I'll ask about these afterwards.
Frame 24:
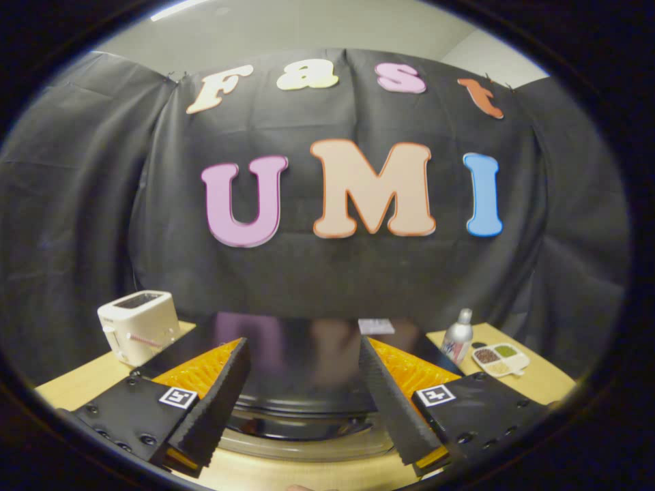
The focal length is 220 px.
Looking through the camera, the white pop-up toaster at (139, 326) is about 31.8 centimetres away.
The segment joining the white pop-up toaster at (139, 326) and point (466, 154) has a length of 107.4 centimetres.
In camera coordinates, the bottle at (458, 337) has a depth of 34.7 centimetres.
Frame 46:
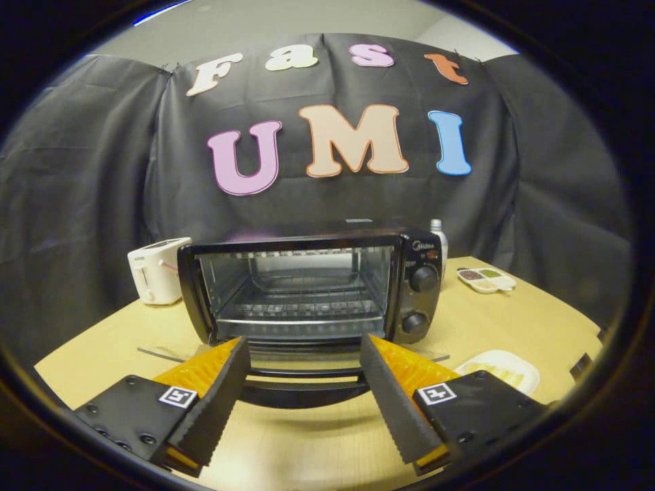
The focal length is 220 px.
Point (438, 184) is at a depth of 75.1 centimetres.
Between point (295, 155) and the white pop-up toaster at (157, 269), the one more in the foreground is the white pop-up toaster at (157, 269).
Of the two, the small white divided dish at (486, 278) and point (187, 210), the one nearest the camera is the small white divided dish at (486, 278).
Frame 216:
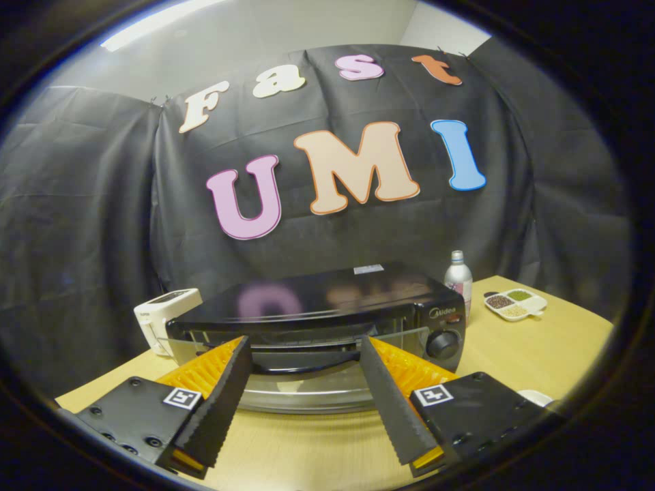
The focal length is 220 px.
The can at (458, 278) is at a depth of 40.4 centimetres.
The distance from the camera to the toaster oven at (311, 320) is 19.4 centimetres.
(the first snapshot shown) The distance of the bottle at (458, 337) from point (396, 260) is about 33.3 centimetres.
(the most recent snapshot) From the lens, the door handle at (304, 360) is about 14.0 centimetres away.
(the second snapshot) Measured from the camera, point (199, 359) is 9.6 centimetres away.
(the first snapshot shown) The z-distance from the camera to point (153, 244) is 67.6 centimetres.
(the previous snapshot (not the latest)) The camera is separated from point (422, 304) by 28.4 centimetres.
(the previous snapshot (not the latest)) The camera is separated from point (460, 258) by 75.1 centimetres.
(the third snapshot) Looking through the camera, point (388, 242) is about 70.6 centimetres away.
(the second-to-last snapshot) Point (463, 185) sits 74.8 centimetres from the camera.
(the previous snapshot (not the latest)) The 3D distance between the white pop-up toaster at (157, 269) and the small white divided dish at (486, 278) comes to 90.0 centimetres.
